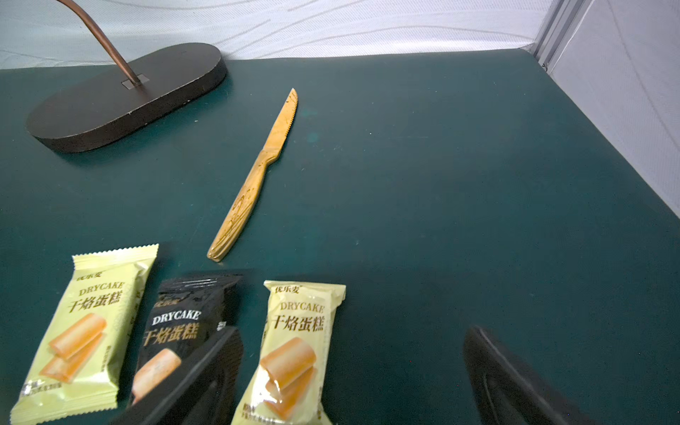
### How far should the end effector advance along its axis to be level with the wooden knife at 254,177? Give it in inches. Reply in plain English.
Approx. 6.1 inches.

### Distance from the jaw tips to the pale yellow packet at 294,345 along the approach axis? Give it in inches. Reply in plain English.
About 1.0 inches, forward only.

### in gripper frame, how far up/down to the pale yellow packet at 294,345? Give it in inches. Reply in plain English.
The TCP, moving up or down in the end effector's frame to center on the pale yellow packet at 294,345, needs to go 1.4 inches down.

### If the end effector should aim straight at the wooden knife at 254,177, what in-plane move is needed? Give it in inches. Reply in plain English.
The move is 3.6 inches left and 0.4 inches up.

